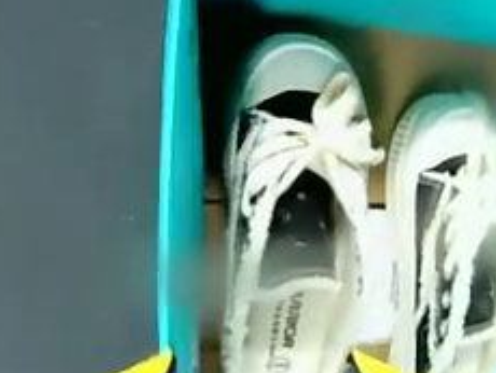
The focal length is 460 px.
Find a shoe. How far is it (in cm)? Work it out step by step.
Location: (298, 160)
Opposite edges: (229, 222), (356, 243)
Size in the image = √((356 − 229)² + (243 − 222)²) = 129 px
Actual size ≈ 7.1 cm
Distance = focal length × actual size ÷ size in the image = 460 × 7.1 ÷ 129 = 25.3 cm
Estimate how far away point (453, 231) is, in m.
0.269
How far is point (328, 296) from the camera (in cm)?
27.9
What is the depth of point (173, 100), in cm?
16.2
